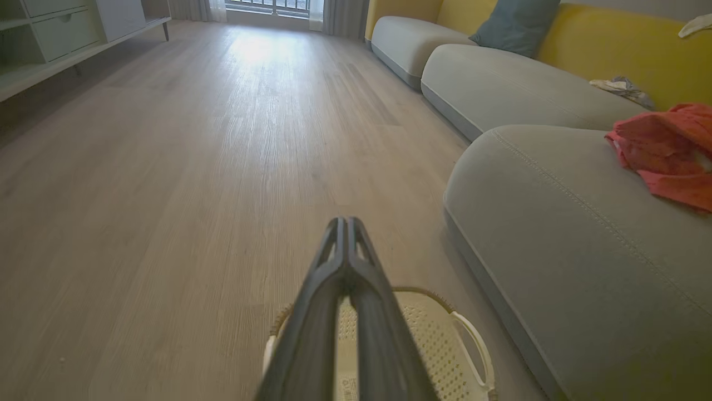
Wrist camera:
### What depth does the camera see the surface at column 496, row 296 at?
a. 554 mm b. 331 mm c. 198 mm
a

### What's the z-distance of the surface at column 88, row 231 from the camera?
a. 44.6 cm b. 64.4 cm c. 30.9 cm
b

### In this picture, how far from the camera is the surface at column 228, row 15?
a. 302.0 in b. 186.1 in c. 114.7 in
c

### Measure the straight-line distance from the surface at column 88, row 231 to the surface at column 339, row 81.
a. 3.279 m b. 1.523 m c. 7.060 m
b

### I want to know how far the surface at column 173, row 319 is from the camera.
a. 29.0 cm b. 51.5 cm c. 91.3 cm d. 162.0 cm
b

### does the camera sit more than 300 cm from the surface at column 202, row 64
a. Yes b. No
b

